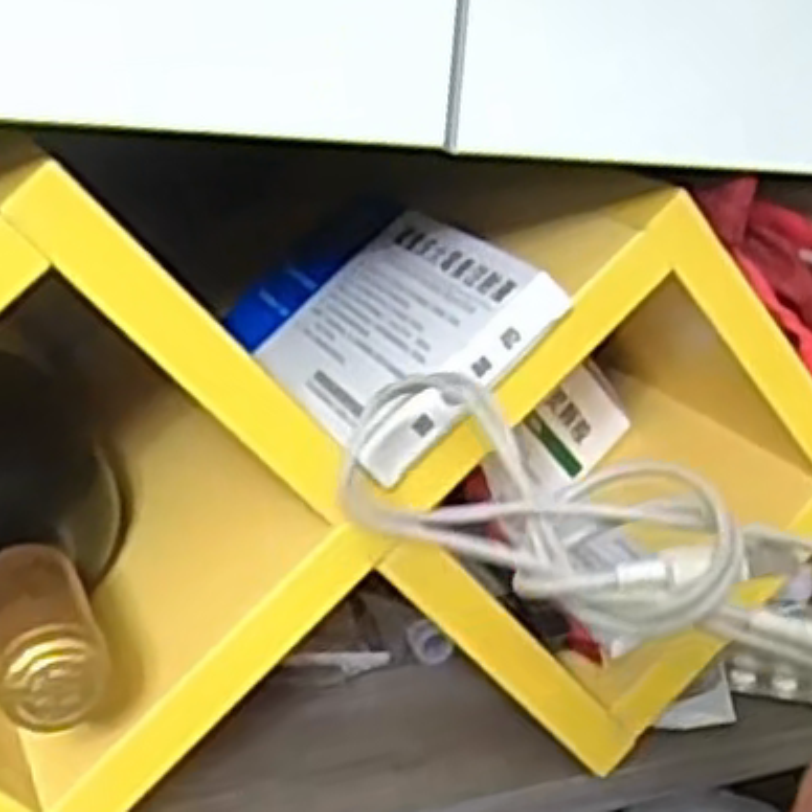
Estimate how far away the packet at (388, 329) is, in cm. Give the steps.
Edge pixels: (337, 443), (522, 258)
Real span ≈ 8.5 cm
Span in pixels = sqrt((522 - 337)^2 + (443 - 258)^2) = 262 px
Focal length ≈ 1360 px
Depth = focal length * real span / span in pixels = 1360 * 8.5 / 262 = 44.1 cm
